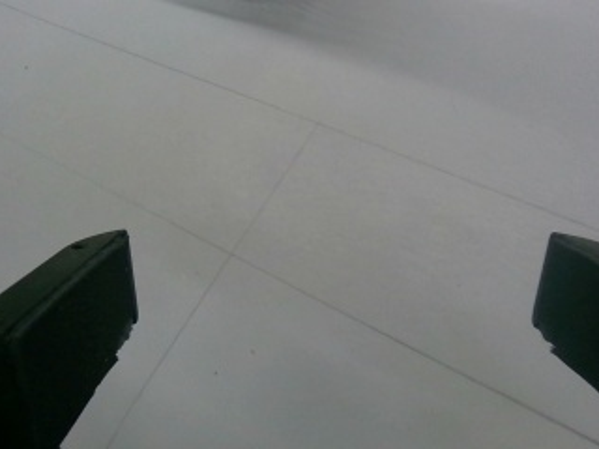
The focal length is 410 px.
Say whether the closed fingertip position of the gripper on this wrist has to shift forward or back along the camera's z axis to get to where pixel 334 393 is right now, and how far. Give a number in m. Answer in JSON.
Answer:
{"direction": "forward", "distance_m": 0.061}

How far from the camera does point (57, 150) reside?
0.795 ft

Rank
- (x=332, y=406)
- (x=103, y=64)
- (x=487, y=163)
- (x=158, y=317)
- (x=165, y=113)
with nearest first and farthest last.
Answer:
(x=332, y=406)
(x=158, y=317)
(x=487, y=163)
(x=165, y=113)
(x=103, y=64)

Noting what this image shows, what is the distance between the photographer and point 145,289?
0.657 ft

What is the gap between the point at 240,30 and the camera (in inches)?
10.92

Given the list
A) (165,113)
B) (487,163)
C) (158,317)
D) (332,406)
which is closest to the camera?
(332,406)

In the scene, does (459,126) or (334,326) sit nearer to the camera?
(334,326)

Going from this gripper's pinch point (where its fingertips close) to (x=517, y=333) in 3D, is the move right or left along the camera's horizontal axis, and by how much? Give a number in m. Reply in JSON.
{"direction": "right", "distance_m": 0.088}

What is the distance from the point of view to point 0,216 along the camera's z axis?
22.5 centimetres

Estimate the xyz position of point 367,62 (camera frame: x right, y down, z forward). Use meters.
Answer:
(0.043, -0.102, 0.256)

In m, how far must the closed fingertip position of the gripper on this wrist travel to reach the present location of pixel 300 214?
0.10

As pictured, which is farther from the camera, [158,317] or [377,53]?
[377,53]

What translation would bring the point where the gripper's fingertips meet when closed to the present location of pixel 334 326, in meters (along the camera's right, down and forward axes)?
(0.008, 0.040, 0.074)

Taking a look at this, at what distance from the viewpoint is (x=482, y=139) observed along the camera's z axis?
0.22 meters

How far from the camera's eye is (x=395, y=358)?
0.18 m

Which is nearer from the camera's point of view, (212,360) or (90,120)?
(212,360)

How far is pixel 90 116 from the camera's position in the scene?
0.25 metres

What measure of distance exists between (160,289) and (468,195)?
0.16 metres

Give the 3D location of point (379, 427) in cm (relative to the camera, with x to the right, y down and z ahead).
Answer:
(3.3, 8.3, 16.7)

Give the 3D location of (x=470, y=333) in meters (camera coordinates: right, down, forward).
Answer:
(0.076, 0.048, 0.180)

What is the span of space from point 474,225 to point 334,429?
0.12 metres

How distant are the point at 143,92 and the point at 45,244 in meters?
0.11

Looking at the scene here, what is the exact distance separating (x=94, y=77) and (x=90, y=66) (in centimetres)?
1.2

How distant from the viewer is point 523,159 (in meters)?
0.22

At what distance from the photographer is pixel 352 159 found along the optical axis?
0.736 ft

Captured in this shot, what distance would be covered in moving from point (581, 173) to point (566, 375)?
10.4 centimetres

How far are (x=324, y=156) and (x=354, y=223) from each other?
0.04 m
